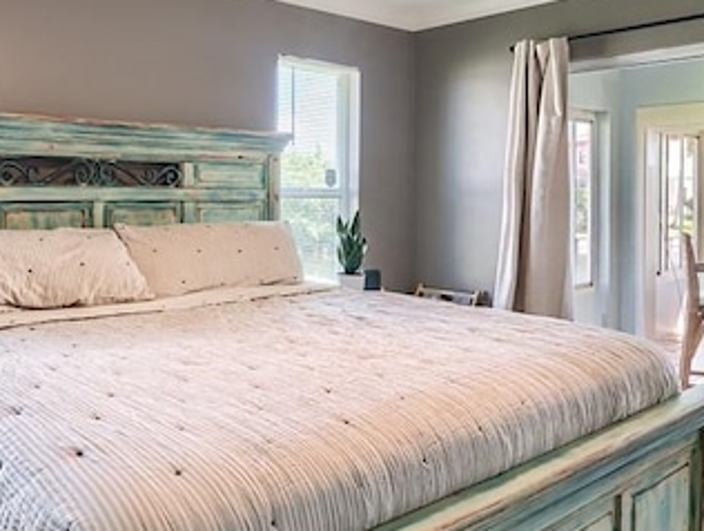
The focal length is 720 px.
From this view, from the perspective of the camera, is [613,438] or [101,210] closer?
[613,438]

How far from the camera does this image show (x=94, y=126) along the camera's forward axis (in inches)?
123

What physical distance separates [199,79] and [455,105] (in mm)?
1793

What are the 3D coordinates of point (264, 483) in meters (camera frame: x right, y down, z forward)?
(-0.16, 0.38, 1.28)

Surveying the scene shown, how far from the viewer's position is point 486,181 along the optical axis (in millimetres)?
4615

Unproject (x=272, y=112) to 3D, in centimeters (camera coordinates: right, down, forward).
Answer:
(-46, -89, 409)

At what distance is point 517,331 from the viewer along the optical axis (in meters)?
2.43

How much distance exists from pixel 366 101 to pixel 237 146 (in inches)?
48.1

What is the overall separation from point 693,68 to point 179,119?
2.91m

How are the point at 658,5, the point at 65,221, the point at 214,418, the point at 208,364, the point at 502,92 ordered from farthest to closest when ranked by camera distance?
the point at 502,92
the point at 658,5
the point at 65,221
the point at 208,364
the point at 214,418

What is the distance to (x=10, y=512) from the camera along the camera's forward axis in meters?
1.22

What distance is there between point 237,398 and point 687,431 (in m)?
1.44

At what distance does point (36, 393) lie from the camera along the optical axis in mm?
1603

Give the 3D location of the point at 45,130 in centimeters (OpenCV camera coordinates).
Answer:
(-133, -59, 299)

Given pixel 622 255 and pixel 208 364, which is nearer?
pixel 208 364

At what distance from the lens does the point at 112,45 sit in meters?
3.36

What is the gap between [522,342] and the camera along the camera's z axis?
2.24m

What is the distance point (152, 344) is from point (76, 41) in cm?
181

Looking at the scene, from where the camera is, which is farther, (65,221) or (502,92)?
(502,92)

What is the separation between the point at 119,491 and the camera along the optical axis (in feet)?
3.82

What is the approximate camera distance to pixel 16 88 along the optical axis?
3.05m

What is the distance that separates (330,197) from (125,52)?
1.64 m

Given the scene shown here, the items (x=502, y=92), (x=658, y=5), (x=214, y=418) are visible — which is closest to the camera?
(x=214, y=418)
